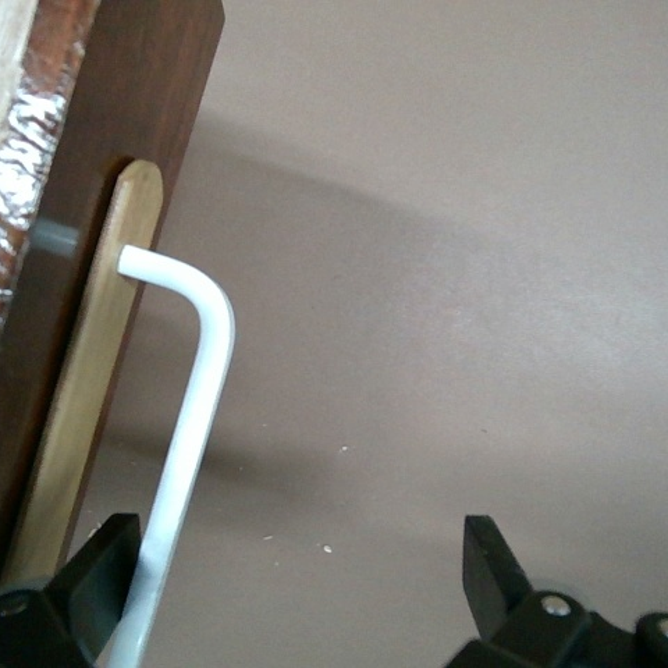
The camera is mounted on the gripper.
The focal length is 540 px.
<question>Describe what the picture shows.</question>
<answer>A white bent handle is fixed to a light wooden strip on a dark brown wooden piece, with black gripper fingers at the bottom and a plain greyish surface behind.</answer>
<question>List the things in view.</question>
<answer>White handle, wooden strip, dark brown panel, black gripper fingers, plain surface</answer>
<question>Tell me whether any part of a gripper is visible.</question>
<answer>Yes, black gripper fingers are visible along the bottom edge.</answer>
<question>Horizontal alignment with the handle located at (198, 404) requires moving which way, left or right?</question>
<answer>left</answer>
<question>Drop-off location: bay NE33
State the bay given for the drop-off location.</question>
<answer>Bay NE33</answer>
<question>I'm the arm. In my wrist camera, how far is the handle located at (198, 404) above or below where I'm pointing?</question>
<answer>Just 2.0 inches up.</answer>
